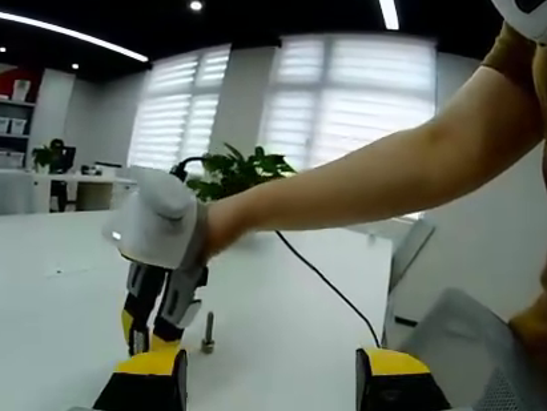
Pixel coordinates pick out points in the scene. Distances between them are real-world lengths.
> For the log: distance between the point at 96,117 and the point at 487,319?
590.9 cm.
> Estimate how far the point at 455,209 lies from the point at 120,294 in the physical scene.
243.0 cm.
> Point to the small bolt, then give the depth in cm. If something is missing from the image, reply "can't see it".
208,333, 33.9 cm
